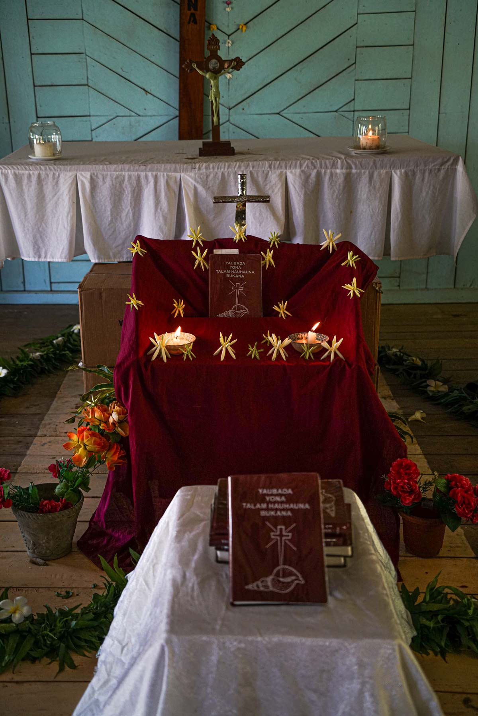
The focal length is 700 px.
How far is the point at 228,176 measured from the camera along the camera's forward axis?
2.94m

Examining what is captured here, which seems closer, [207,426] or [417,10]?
[207,426]

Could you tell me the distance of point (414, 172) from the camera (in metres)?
3.02

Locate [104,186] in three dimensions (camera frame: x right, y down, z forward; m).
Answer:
(-0.58, -0.73, 3.01)

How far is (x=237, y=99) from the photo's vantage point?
13.6ft

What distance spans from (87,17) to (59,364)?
6.68ft

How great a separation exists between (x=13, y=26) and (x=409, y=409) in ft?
10.1

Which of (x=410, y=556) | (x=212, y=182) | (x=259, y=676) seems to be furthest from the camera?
(x=212, y=182)

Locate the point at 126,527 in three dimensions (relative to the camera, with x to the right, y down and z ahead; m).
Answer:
(-0.32, 0.49, 2.02)

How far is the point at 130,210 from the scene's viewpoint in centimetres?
306

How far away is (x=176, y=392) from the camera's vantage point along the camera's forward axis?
5.99 feet

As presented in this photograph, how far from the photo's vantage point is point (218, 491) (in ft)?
4.09

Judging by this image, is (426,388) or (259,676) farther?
(426,388)

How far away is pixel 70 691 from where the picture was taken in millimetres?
1583

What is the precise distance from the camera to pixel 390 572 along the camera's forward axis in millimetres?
1320

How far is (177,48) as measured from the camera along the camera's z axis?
4.05 metres

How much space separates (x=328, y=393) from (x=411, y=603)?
56 centimetres

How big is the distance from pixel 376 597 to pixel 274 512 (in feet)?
0.67

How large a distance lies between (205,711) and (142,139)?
3693 mm

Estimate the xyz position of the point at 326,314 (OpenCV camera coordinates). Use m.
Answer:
(0.26, -0.13, 2.10)

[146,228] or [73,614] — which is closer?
[73,614]

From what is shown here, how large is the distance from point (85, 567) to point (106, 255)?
1.56m

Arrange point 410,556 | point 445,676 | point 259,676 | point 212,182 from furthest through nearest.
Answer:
point 212,182 → point 410,556 → point 445,676 → point 259,676
